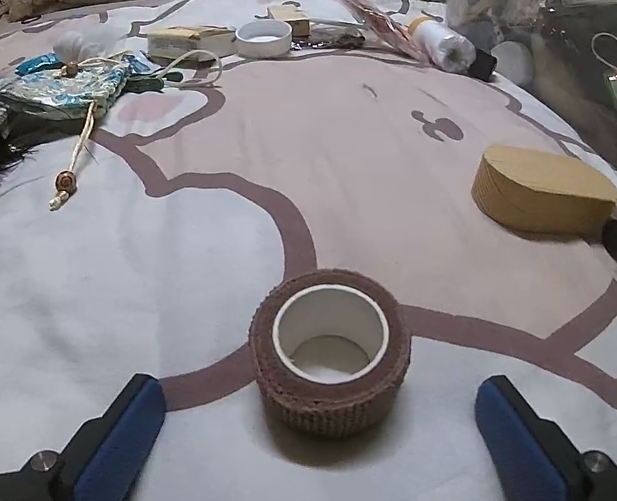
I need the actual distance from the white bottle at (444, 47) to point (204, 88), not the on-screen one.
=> Approx. 8.7 inches.
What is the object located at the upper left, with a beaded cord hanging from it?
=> A patterned drawstring pouch
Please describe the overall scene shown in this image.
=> The image shows a soft surface covered with patterned fabric in pale grey, beige and brown, with two gripper fingers visible at the lower edges. A brown roll with a white core stands between the fingers, and a tan item with rounded ends lies to the right. Various small items, including a patterned pouch with a drawstring, are gathered towards the back.
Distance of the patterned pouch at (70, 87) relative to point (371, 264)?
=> Approx. 9.3 inches.
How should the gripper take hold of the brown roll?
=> It should close its fingers gently around the opposite outer sides of the roll, so as not to crush it.
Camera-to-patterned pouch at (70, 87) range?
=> Approx. 8.4 inches.
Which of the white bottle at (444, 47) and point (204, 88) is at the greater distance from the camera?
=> The white bottle at (444, 47).
